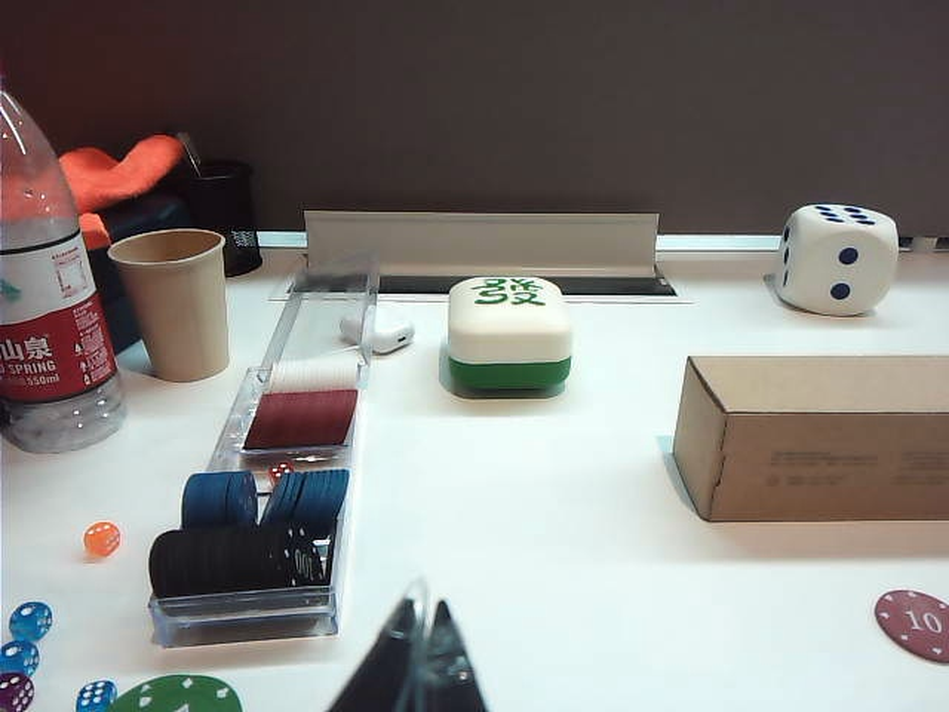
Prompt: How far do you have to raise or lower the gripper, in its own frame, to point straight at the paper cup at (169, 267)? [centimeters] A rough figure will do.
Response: Down 8 cm.

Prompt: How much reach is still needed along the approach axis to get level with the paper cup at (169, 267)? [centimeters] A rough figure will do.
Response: 35 cm.

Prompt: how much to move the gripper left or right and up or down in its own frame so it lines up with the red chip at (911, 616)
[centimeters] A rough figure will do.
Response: Right 20 cm; down 17 cm.

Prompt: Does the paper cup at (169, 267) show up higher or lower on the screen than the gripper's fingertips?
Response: Higher.

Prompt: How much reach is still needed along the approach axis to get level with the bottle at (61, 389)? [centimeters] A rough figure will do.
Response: 27 cm.

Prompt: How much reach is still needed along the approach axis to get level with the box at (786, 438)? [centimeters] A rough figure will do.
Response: 21 cm.

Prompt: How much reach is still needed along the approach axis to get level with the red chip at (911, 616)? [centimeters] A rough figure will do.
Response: 15 cm.

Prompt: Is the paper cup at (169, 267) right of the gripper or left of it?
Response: Left.

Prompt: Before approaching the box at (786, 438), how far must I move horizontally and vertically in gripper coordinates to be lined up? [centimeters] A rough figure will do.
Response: Right 16 cm; down 12 cm.

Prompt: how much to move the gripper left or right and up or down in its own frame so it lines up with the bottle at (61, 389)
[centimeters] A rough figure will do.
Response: Left 24 cm; down 13 cm.

